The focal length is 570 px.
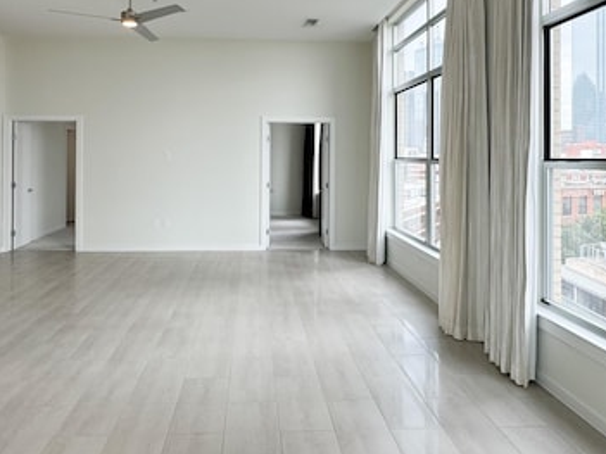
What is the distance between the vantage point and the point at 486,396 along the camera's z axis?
3562 millimetres

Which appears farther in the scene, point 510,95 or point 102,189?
point 102,189

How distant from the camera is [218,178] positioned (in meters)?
8.50

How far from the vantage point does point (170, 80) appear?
8.24 meters

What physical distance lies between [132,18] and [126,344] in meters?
3.08

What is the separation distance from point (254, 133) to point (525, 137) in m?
5.43

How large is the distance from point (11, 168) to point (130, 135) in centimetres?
180

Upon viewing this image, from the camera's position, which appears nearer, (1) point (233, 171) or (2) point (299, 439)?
(2) point (299, 439)

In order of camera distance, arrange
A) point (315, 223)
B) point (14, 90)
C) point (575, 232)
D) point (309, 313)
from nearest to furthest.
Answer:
1. point (575, 232)
2. point (309, 313)
3. point (14, 90)
4. point (315, 223)

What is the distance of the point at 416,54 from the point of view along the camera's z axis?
21.3ft

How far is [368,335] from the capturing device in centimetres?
466

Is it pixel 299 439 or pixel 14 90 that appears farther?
pixel 14 90

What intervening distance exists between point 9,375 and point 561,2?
13.8 ft

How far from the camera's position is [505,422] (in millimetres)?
3219

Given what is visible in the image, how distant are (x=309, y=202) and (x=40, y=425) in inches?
444

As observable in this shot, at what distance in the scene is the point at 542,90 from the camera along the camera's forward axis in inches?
141

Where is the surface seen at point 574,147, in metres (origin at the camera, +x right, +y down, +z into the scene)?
(1.62, -0.49, 3.46)

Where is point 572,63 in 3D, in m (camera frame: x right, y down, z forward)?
(1.62, -1.00, 3.42)

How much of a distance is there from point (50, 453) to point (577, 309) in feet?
9.72

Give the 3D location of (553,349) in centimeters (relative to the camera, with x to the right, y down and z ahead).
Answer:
(146, 70, 356)

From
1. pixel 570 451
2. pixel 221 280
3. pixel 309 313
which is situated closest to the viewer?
pixel 570 451

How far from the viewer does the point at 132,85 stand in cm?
819

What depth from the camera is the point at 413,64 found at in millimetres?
6631
